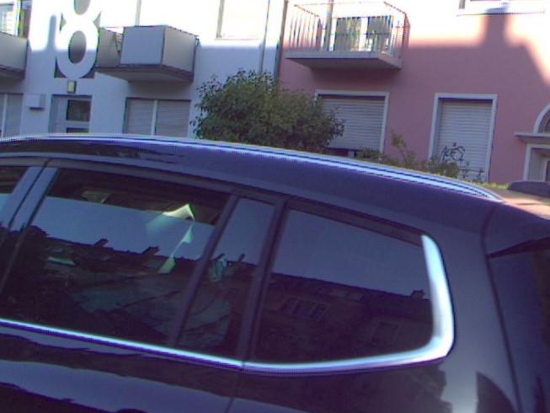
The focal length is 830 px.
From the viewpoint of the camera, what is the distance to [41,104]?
76.7ft

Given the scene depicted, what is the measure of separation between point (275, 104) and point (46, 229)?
12.7 m

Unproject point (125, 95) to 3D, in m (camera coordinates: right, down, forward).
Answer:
(-3.57, -2.61, 21.38)

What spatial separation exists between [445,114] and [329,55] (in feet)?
8.28

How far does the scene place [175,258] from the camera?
4.18m

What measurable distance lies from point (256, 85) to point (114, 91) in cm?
737

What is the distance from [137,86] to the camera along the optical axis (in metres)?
21.1

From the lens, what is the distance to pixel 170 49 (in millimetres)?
19295

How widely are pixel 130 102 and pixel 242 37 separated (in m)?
3.81

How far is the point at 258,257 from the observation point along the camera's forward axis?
6.63 ft

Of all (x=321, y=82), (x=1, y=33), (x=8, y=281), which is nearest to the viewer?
(x=8, y=281)

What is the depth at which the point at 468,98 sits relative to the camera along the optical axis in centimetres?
1510

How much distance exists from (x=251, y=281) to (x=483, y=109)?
1386cm

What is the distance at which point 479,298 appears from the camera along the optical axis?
158 centimetres

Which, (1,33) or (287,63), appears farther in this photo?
(1,33)

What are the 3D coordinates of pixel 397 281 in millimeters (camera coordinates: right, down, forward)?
(256, 149, 1698)

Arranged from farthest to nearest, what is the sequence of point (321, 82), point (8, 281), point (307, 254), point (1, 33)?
1. point (1, 33)
2. point (321, 82)
3. point (8, 281)
4. point (307, 254)

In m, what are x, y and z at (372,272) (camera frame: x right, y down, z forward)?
(0.22, 0.14, 1.82)

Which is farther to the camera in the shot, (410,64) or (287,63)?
(287,63)

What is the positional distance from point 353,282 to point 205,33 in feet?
60.3

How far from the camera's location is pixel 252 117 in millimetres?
14834

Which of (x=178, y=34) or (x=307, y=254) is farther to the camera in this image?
(x=178, y=34)

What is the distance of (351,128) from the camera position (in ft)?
55.9
